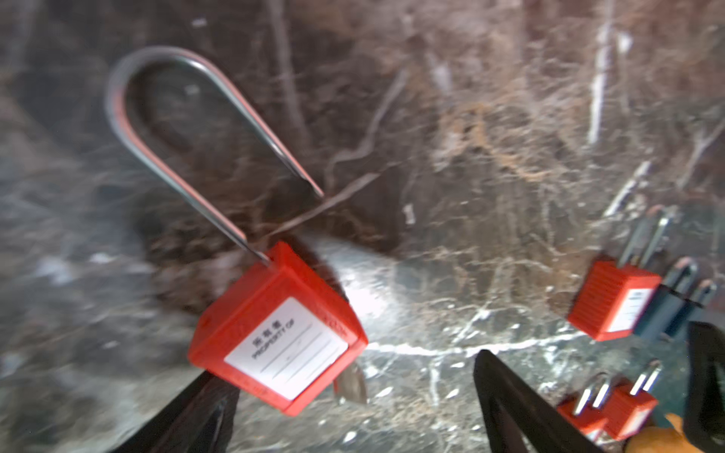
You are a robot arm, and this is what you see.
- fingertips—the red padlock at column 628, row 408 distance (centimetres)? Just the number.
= 33.9
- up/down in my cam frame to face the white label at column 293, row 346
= up
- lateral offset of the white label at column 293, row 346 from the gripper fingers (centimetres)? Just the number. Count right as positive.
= -1.9
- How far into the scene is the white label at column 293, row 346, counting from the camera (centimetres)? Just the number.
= 8.1
